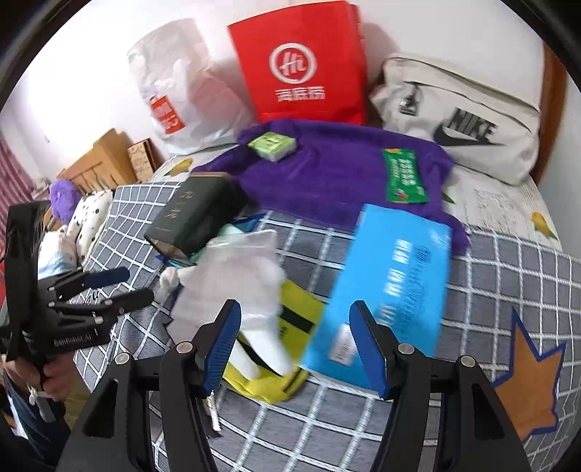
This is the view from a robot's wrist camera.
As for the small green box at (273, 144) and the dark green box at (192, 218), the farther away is the small green box.
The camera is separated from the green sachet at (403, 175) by 29 centimetres.
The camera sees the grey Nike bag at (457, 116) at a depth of 24 centimetres.
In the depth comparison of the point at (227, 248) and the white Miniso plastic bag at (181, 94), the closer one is the point at (227, 248).
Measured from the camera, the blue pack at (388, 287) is 15 centimetres away.
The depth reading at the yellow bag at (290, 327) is 18 centimetres.
